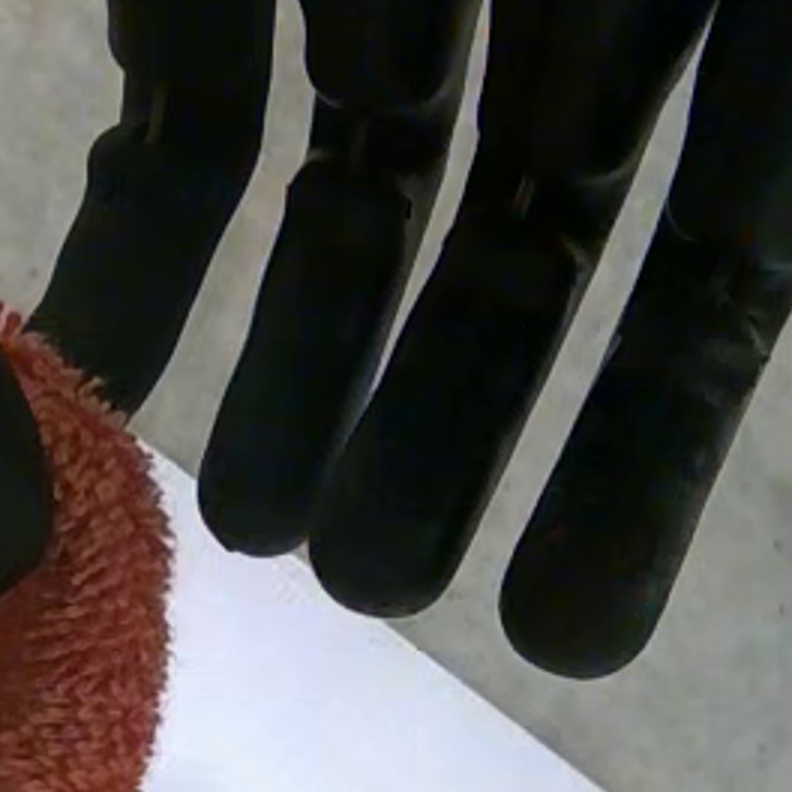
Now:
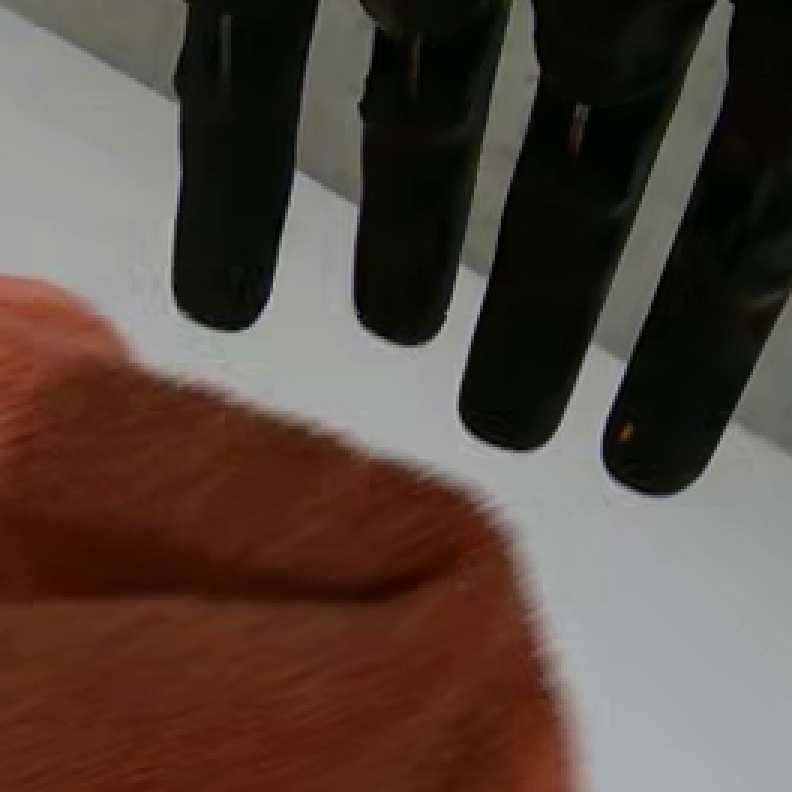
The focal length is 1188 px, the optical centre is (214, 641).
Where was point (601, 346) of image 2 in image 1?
[520, 728]
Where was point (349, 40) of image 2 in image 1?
hidden
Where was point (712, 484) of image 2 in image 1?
out of view
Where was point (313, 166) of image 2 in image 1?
hidden
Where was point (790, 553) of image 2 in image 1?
out of view
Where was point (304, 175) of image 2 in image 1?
hidden
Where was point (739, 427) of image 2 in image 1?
out of view
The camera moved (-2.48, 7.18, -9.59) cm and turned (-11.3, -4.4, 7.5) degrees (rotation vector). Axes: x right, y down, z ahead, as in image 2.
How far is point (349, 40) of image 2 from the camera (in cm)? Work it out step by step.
Match in image 1: hidden, so can't triangulate
Depth ≈ 64.4 cm
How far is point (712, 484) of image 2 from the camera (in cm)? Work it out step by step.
Match in image 1: out of view, so can't triangulate
Depth ≈ 55.6 cm
